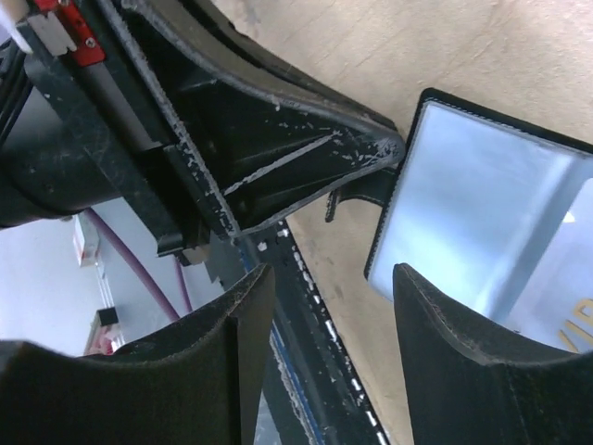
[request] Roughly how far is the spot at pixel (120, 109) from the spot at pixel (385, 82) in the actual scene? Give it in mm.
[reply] Roughly 128 millimeters.
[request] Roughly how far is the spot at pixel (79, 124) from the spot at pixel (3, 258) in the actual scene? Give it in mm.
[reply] Roughly 2789 millimeters.
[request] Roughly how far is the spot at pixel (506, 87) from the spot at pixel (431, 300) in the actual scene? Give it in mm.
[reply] Roughly 100 millimeters.
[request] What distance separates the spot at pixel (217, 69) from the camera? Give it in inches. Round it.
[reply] 5 inches from the camera.
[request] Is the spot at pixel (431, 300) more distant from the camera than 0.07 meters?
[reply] yes
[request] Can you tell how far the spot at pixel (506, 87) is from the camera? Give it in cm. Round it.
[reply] The depth is 15 centimeters.
